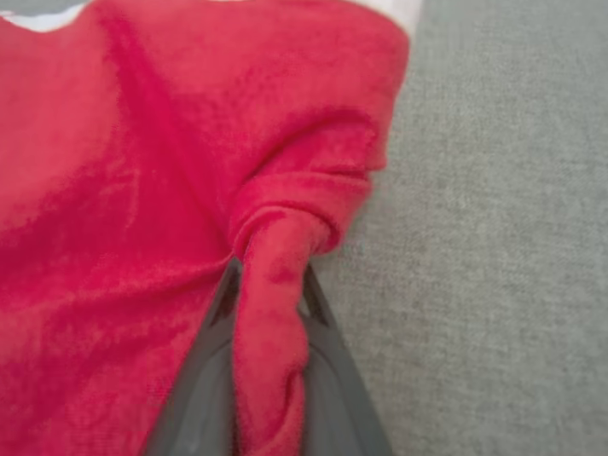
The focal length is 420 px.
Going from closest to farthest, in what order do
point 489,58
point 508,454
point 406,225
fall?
point 508,454 < point 406,225 < point 489,58

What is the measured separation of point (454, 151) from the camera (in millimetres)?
126

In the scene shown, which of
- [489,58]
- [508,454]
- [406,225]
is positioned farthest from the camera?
[489,58]

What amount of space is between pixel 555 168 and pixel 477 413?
0.250 ft

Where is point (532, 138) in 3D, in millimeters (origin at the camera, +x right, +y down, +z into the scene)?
(70, -28, 131)

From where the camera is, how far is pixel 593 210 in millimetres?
117

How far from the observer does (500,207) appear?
4.56 inches

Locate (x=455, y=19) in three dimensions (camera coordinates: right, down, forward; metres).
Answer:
(0.062, -0.085, 0.170)

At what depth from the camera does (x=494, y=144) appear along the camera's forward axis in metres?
0.129

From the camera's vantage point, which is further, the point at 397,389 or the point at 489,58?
the point at 489,58

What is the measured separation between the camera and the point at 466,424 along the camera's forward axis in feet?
0.286

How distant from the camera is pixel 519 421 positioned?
0.088m

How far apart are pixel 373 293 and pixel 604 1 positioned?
186 mm

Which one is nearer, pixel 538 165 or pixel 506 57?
pixel 538 165

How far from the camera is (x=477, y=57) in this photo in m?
0.154

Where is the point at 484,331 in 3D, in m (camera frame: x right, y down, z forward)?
(0.041, 0.023, 0.097)

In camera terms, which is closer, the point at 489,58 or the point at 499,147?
the point at 499,147

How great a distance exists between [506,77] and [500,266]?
77 millimetres

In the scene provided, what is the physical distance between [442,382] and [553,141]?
85 mm

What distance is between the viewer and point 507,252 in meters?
0.108

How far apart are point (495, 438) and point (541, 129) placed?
0.308 ft

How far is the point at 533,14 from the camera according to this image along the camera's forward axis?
174mm
